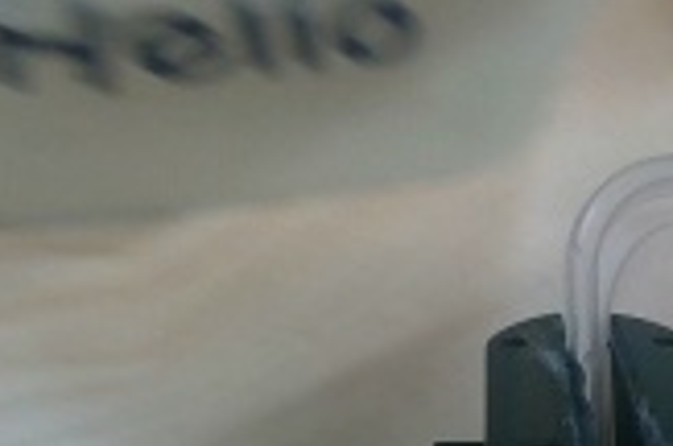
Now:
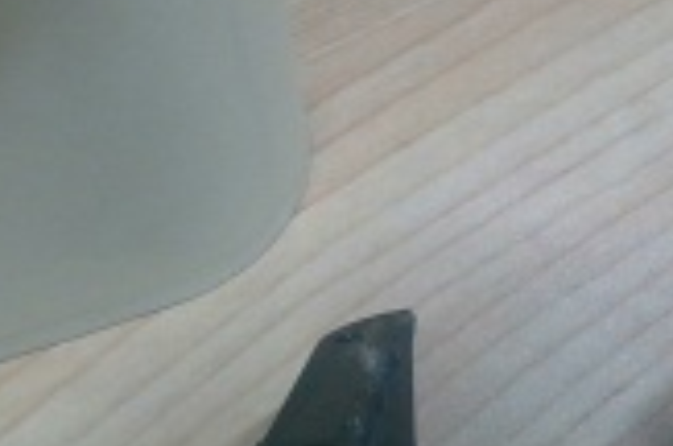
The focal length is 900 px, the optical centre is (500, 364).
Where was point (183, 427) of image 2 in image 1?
[480, 248]
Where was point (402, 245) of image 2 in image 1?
[605, 168]
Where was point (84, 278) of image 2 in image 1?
[443, 153]
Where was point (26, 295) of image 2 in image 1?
[413, 156]
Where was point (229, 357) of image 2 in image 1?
[505, 214]
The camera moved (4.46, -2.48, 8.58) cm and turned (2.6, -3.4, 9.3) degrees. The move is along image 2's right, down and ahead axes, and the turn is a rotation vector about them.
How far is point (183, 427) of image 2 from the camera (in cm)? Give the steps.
In image 1: (480, 248)
Lens distortion: small
With the camera's turn undone = (480, 248) rotated by (-2.6, 3.4, -9.3) degrees = (518, 290)
Disparity in x = 518 − 183 = 335 px
Pixels from centre = 518 − 500 = 18 px
Depth = (focal length × move right − pixels from centre × move ahead) ÷ disparity = (900 × 4.46 − 18 × 8.58) ÷ 335 = (4014 − 154.44) ÷ 335 = 3859.56 ÷ 335 = 11.5 cm
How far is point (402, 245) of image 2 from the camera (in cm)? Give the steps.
In image 1: (605, 168)
Lens distortion: small
With the camera's turn undone = (605, 168) rotated by (-2.6, 3.4, -9.3) degrees = (628, 190)
Disparity in x = 628 − 402 = 226 px
Pixels from centre = 628 − 500 = 128 px
Depth = (focal length × move right − pixels from centre × move ahead) ÷ disparity = (900 × 4.46 − 128 × 8.58) ÷ 226 = (4014 − 1098.24) ÷ 226 = 2915.76 ÷ 226 = 12.9 cm
